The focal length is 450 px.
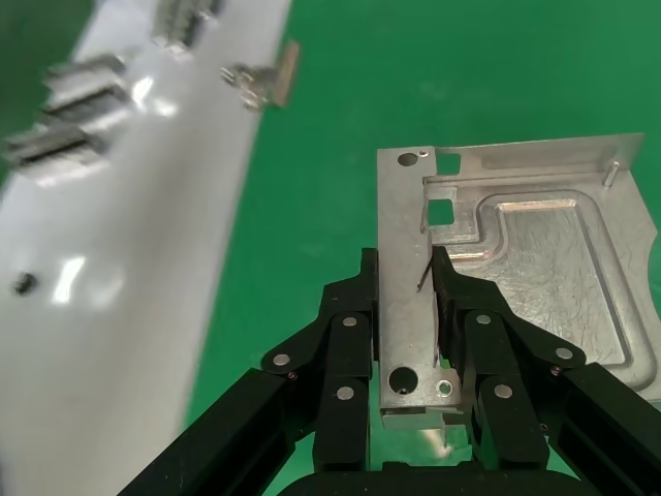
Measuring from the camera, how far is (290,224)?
33.7 centimetres

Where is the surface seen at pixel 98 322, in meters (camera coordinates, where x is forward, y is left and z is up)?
(0.534, 0.261, -0.085)

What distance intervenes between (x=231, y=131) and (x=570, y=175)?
0.48 metres

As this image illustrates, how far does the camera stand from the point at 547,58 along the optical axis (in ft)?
1.06

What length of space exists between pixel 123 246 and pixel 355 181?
14.35 inches

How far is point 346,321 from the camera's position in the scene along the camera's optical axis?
12.2 cm

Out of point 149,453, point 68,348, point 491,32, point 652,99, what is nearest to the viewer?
point 652,99

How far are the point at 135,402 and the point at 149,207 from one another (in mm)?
240

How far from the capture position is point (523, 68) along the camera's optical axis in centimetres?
32.6

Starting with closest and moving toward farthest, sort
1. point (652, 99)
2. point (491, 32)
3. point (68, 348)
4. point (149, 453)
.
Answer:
1. point (652, 99)
2. point (491, 32)
3. point (149, 453)
4. point (68, 348)

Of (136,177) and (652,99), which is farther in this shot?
(136,177)

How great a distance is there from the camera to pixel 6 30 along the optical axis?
2.50m

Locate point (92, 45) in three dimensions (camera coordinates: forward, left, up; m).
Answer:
(0.819, 0.408, 0.349)

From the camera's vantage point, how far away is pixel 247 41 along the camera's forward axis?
67.4 centimetres

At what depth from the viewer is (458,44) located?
0.36m

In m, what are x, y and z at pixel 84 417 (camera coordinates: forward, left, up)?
(0.486, 0.253, -0.176)

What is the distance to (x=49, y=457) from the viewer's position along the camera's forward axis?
481mm

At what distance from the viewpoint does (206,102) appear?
64.2 cm

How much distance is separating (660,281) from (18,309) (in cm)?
67.3

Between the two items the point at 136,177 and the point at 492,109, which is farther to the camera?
the point at 136,177

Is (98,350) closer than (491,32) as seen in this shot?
No

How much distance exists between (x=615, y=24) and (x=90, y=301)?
1.944 feet

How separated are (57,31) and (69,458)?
9.081 ft
